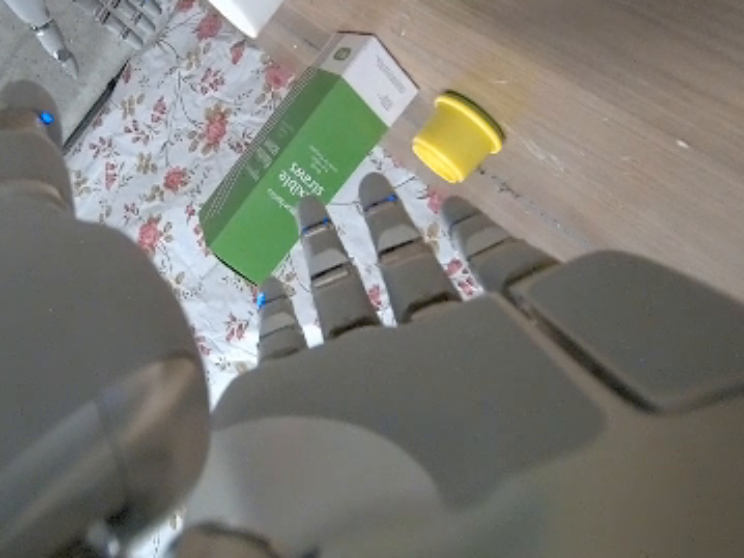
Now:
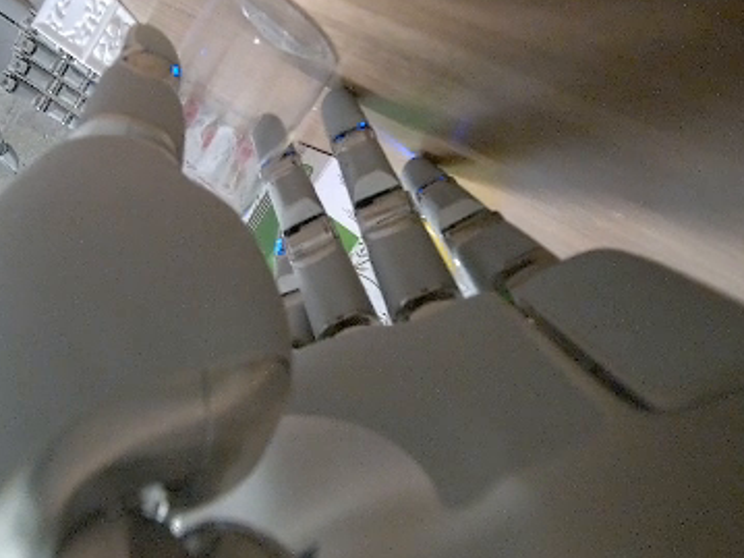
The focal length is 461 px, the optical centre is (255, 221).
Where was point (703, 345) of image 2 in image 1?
on the gripper
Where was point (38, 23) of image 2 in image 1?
out of view
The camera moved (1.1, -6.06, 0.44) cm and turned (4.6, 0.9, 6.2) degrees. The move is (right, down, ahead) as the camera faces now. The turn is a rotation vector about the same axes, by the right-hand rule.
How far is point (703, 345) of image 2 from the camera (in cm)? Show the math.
Same point in image 1: it moves with the camera, so can't triangulate
Estimated depth: about 5.6 cm
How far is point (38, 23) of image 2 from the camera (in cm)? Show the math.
Same point in image 1: out of view, so can't triangulate
Estimated depth: about 36.6 cm
